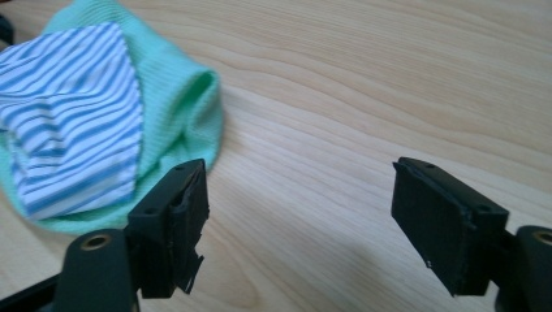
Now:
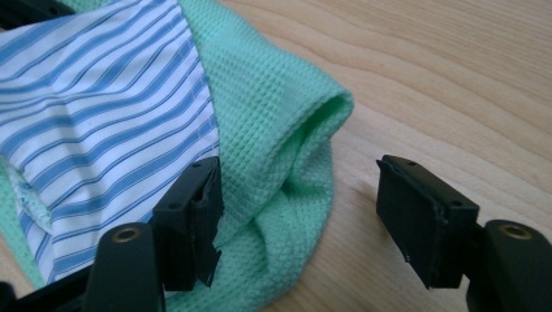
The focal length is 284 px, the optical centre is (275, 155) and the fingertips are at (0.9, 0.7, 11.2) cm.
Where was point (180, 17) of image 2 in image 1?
[120, 37]
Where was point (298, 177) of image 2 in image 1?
[190, 131]
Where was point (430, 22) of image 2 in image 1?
[309, 39]
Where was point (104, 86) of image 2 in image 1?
[76, 90]
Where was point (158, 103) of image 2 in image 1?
[108, 96]
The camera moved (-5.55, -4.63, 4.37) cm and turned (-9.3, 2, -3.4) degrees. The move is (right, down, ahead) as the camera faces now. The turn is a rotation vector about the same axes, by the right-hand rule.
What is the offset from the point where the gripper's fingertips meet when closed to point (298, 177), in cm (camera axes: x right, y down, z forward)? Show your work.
Match in image 1: (190, 131)
Lens distortion: small
Corrected for the turn = (190, 131) rotated by (9.3, -2, 3.4) degrees = (179, 77)
Shift in x = 179 - 298 = -119 px
Pixels from centre = 179 - 275 = -96 px
Depth = (focal length * move right - pixels from centre * move ahead) / shift = (284 * (-5.55) - (-96) * 4.37) / (-119) = (-1576.2 - (-419.52)) / (-119) = -1156.68 / (-119) = 9.7 cm
Right of the camera = (x - centre x) * depth / focal length = (298 - 275) * 9.7 / 284 = 0.8 cm
Down from the camera = (y - centre y) * depth / focal length = (177 - 155) * 9.7 / 284 = 0.8 cm
Offset = (right, down, depth) - fingertips = (0.8, 0.8, 9.7) - (0.9, 0.7, 11.2) = (-0.1, 0.1, -1.5) cm
Between the fingers? yes
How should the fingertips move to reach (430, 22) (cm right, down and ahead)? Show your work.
Match in image 1: (309, 39)
Lens distortion: small
Corrected for the turn = (309, 39) rotated by (9.3, -2, 3.4) degrees = (310, -16)
Shift in x = 310 - 430 = -120 px
Pixels from centre = 310 - 275 = 35 px
Depth = (focal length * move right - pixels from centre * move ahead) / shift = (284 * (-5.55) - 35 * 4.37) / (-120) = (-1576.2 - 152.95) / (-120) = -1729.15 / (-120) = 14.4 cm
Right of the camera = (x - centre x) * depth / focal length = (430 - 275) * 14.4 / 284 = 7.9 cm
Down from the camera = (y - centre y) * depth / focal length = (22 - 155) * 14.4 / 284 = -6.7 cm
Offset = (right, down, depth) - fingertips = (7.9, -6.7, 14.4) - (0.9, 0.7, 11.2) = (7.0, -7.4, 3.2) cm
Between the fingers? no
